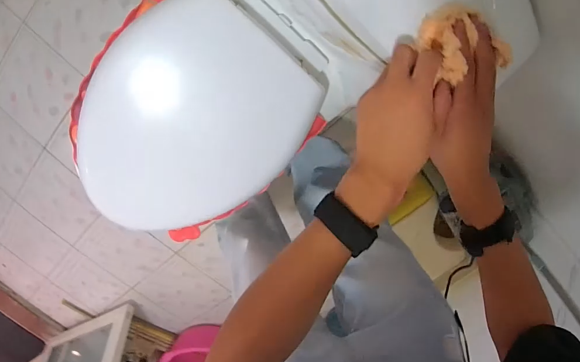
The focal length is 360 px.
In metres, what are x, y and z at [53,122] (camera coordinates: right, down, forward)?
(-0.739, -0.191, 0.946)

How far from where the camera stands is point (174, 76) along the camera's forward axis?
51.1 centimetres

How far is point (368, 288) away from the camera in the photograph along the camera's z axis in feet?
2.019

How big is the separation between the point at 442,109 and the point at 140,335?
1630mm

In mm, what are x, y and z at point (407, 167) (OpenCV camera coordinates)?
(100, -12, 296)

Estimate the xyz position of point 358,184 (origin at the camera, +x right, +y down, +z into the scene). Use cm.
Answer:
(5.8, 0.3, 30.5)

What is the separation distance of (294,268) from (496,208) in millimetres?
215

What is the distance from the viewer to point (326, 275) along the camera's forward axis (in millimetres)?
300

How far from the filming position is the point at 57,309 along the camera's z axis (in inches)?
56.51

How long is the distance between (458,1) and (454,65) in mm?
69

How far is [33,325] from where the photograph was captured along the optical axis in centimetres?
142.1

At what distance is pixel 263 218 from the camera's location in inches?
34.48

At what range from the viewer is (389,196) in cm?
30.0

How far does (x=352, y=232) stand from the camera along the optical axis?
11.96 inches

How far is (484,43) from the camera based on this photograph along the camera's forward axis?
300 mm
